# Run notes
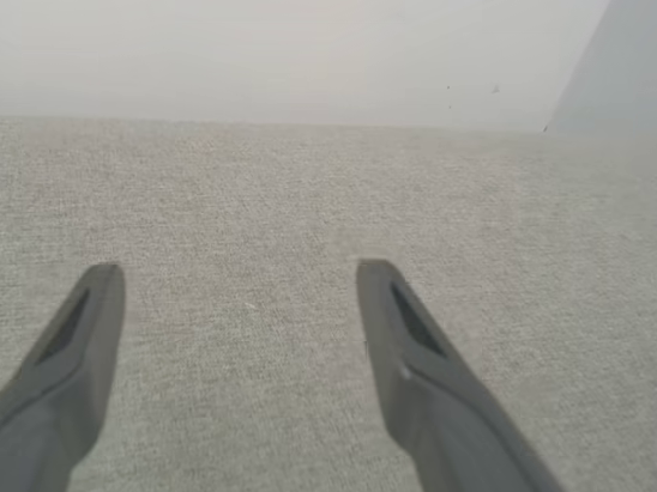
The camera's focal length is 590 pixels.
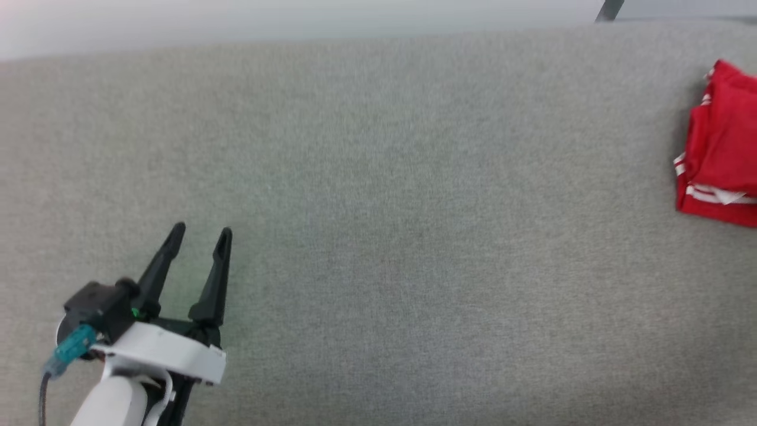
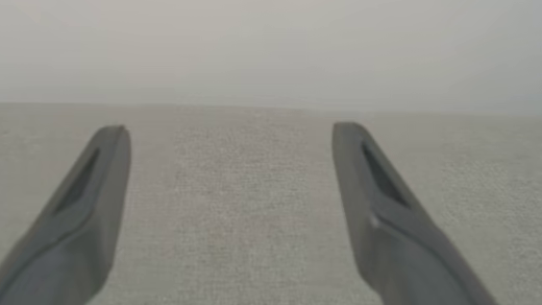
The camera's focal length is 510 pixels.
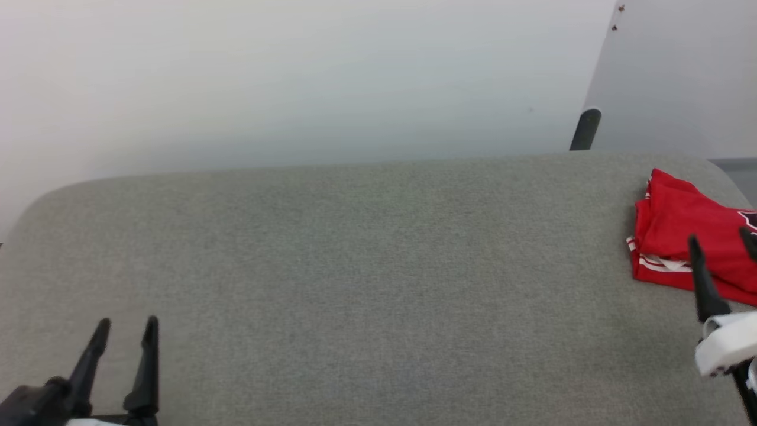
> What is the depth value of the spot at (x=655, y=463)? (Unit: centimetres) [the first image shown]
The spot at (x=655, y=463) appears at a camera distance of 20.3 cm.
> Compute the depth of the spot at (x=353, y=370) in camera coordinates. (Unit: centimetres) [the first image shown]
From where the picture was taken, the spot at (x=353, y=370) is about 19.9 cm away.
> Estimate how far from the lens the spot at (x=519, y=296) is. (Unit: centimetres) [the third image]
From where the picture was taken, the spot at (x=519, y=296) is about 29.7 cm away.
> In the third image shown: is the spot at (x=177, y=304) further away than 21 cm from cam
Yep.
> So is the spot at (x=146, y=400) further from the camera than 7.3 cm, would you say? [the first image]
Yep.
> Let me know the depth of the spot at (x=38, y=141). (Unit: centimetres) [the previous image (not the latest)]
In camera coordinates, the spot at (x=38, y=141) has a depth of 38.1 cm.
